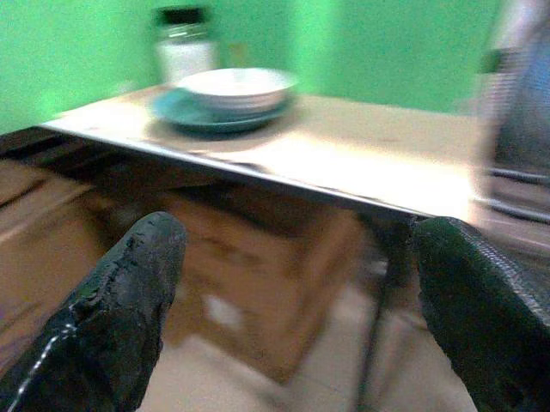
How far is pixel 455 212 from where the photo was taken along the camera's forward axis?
31.5cm

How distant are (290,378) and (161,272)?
85.8cm

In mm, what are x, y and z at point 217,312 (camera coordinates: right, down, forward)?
(-136, 262, 838)

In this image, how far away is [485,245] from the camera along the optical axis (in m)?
0.076

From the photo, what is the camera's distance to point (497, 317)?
6.5cm

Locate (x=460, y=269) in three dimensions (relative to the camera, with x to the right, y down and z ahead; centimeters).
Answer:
(4.1, 1.5, 7.7)

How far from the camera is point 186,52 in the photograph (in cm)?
66.0

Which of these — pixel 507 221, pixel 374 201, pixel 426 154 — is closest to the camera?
pixel 374 201

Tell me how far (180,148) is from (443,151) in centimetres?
33.0

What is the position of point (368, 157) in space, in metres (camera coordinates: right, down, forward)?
(0.112, -0.054, 0.417)

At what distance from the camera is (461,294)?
76 millimetres

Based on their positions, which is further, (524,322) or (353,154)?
(353,154)

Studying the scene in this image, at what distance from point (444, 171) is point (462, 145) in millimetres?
89

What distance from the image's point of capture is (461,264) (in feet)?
0.250

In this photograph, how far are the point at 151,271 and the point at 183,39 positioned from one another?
0.675m

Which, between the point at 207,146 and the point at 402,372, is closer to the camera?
the point at 207,146

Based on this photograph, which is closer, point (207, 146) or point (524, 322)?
point (524, 322)

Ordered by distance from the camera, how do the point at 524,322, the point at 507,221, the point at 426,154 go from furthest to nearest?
the point at 507,221, the point at 426,154, the point at 524,322

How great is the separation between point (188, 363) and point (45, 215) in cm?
49.2

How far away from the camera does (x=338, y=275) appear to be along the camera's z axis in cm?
90.5

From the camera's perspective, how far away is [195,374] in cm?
85.4

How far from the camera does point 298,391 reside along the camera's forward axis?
810 millimetres

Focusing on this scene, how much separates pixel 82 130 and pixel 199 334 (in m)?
0.629
